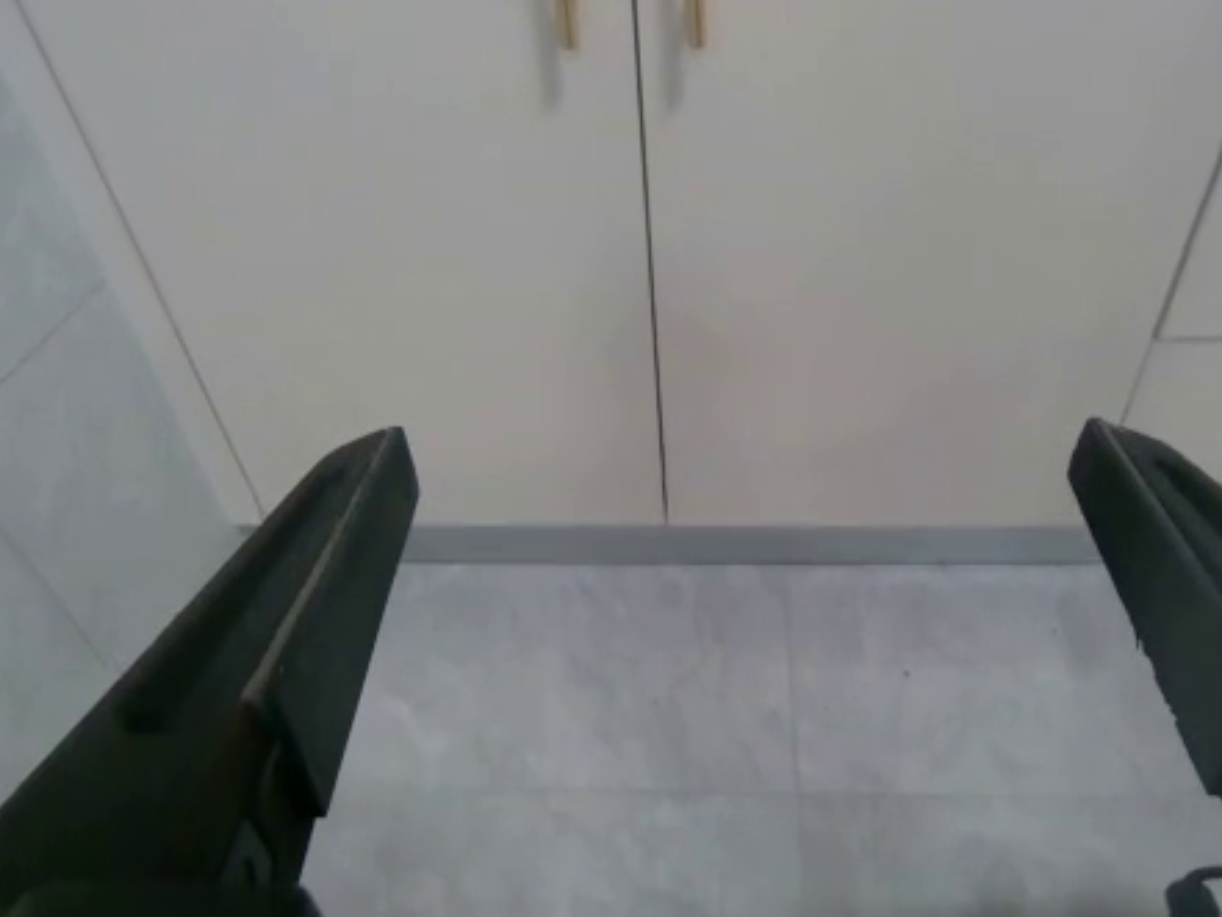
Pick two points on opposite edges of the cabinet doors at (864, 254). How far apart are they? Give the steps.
Physical size ≈ 42.1 cm
Edges: (655, 254), (1181, 254)
Size in the image = 1181 − 655 = 526 px
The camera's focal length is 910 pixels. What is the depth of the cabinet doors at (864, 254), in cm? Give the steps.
Distance from the camera = focal length × physical size / size in the image = 910 × 42.1 / 526 = 72.8 cm
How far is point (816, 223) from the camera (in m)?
0.70
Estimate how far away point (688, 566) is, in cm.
104.7
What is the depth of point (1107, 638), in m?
0.95
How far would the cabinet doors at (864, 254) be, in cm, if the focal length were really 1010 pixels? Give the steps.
Distance from the camera = focal length × physical size / size in the image = 1010 × 42.1 / 526 = 80.8 cm
